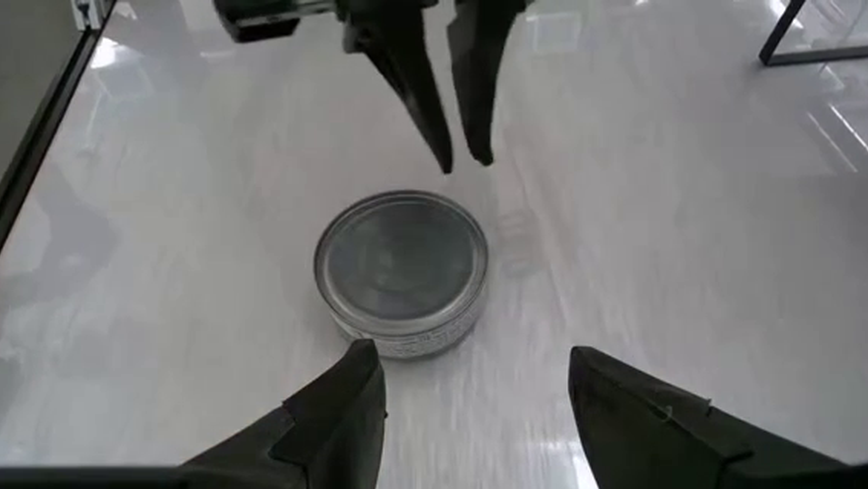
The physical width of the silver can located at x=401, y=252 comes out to 0.08 m.
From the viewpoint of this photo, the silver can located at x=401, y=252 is 0.25 m away.
